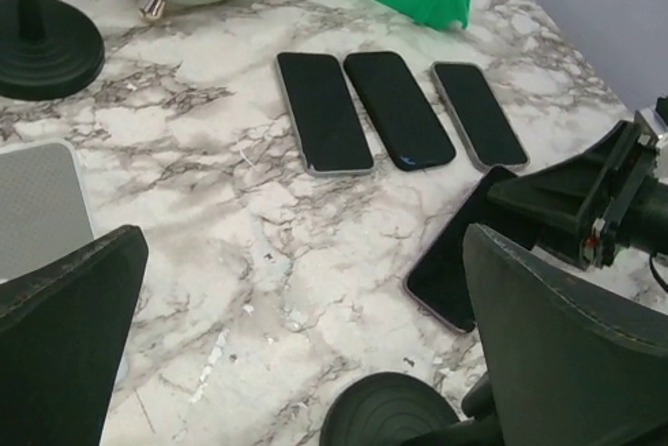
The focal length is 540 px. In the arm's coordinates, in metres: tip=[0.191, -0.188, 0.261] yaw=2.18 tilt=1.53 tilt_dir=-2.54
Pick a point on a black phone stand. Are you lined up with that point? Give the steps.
Black phone stand: at (26, 47)
Spot straight below the gripper: (181, 428)
Gap right in the picture: about -0.174 m
Gap up in the picture: about 0.268 m
Picture right, in the arm's axes = (cos(yaw), sin(yaw)) = (cos(2.18), sin(2.18)) = (-0.572, 0.820)
Picture up, in the arm's axes = (-sin(yaw), cos(yaw)) = (-0.820, -0.572)
Move = gap right * picture right + gap up * picture up = -0.174 * (-0.572, 0.820) + 0.268 * (-0.820, -0.572) = (-0.120, -0.296) m
Target = tip + move = (0.191, -0.188) + (-0.120, -0.296) = (0.071, -0.484) m
Length of the move = sqrt((-0.120)^2 + (-0.296)^2) = 0.319 m
Lined up (within 0.02 m)? 0.319 >= 0.02, so no
